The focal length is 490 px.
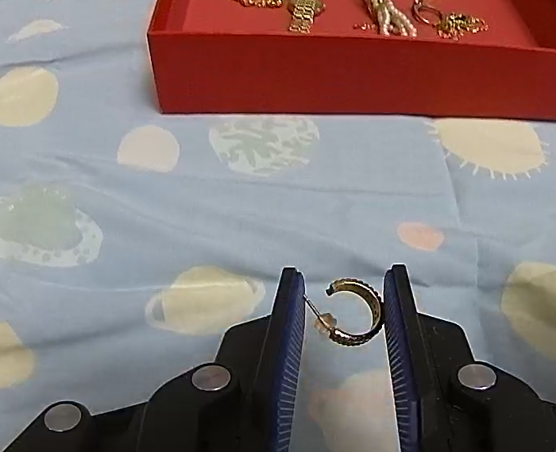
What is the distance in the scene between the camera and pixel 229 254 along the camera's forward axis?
0.19 meters

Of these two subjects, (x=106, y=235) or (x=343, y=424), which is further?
(x=106, y=235)

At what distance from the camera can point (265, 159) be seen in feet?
0.73

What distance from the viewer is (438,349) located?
8.8 cm

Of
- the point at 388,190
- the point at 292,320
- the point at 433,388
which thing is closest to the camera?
the point at 433,388

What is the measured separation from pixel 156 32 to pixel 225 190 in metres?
0.07

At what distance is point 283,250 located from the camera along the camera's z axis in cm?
19.0

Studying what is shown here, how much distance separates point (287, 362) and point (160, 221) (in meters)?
0.12

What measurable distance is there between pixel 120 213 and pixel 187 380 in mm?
129

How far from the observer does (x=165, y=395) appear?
0.261 feet

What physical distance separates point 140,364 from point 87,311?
2.9 cm

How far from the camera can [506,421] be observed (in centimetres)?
6.6

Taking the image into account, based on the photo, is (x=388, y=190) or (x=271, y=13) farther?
(x=271, y=13)

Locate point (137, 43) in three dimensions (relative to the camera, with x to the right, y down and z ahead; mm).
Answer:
(-83, -102, 261)

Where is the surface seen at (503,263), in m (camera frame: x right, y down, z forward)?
(0.094, 0.018, 0.191)

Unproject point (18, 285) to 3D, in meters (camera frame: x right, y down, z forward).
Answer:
(-0.105, 0.026, 0.178)

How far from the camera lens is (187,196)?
0.21 meters

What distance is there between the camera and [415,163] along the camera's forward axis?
22.5 centimetres

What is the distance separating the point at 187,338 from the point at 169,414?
102 mm

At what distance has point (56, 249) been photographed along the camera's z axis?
18.8cm

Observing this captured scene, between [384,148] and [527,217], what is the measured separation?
3.00 inches

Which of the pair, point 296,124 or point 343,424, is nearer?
point 343,424

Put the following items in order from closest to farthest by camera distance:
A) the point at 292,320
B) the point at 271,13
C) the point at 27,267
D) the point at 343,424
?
the point at 292,320 < the point at 343,424 < the point at 27,267 < the point at 271,13
